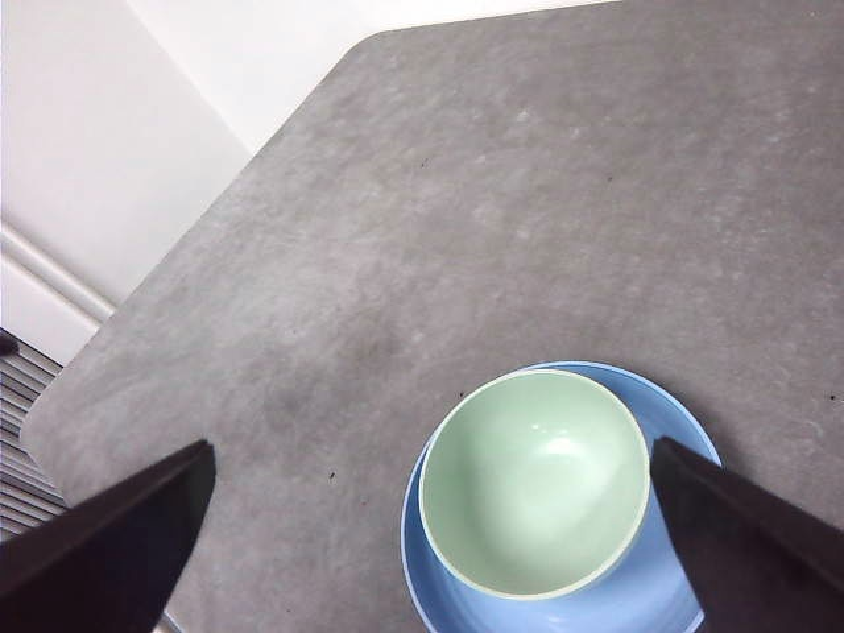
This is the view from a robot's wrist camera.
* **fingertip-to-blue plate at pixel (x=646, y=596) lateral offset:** 11.6 cm right
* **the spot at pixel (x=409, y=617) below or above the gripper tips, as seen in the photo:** below
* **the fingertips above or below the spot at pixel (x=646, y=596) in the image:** above
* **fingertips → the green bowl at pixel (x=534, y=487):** 28.3 cm
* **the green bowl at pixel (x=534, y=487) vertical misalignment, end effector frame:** 17.2 cm down
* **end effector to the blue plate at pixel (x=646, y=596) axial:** 14.4 cm
